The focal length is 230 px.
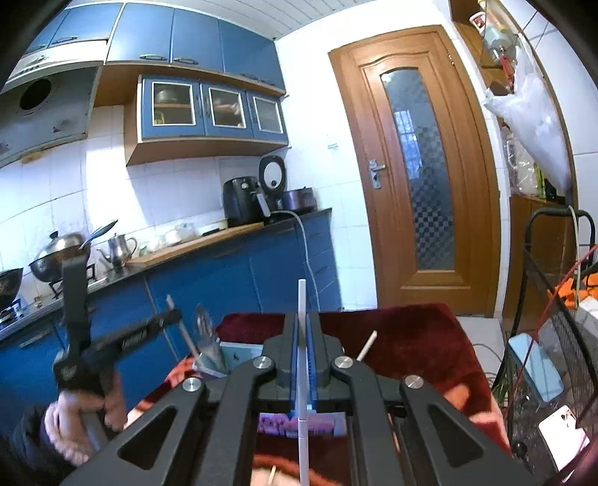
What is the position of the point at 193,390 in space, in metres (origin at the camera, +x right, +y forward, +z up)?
(-0.036, 0.062, -0.044)

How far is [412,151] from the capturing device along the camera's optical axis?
44.30 inches

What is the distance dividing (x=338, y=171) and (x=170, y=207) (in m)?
1.096

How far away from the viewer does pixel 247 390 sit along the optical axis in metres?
0.064

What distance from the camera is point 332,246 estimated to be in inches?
64.34

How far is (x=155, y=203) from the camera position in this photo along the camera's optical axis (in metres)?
1.092

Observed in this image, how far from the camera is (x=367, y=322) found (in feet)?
1.556

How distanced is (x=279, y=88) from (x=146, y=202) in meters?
1.216

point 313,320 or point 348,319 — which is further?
point 348,319

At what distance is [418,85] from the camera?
934mm

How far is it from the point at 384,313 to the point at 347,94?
1.393 m

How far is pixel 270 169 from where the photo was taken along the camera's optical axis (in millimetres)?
1533

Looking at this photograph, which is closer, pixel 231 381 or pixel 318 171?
pixel 231 381

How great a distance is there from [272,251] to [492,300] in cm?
139.7

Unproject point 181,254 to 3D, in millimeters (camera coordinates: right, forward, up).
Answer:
(-415, 732, 19)

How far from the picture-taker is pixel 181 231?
3.462 feet

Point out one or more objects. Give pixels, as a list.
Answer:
- white stick (301, 299)
- white chopstick (301, 359)

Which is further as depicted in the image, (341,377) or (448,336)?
(448,336)
